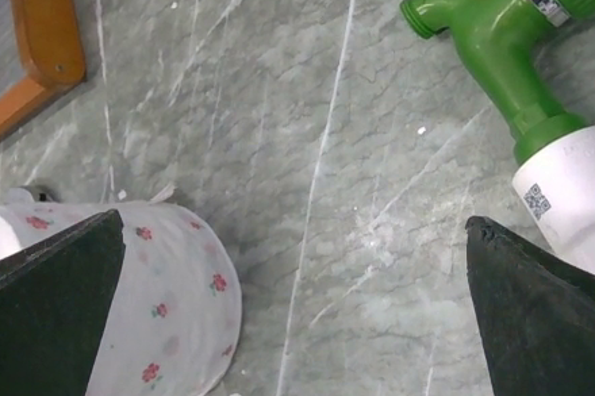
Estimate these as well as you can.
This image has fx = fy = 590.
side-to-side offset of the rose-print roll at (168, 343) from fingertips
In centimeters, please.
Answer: left by 6.0 centimeters
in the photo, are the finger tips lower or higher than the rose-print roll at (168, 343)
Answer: higher
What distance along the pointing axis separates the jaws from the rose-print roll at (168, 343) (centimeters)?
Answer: 2.3 centimeters
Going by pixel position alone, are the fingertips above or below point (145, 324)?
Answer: above
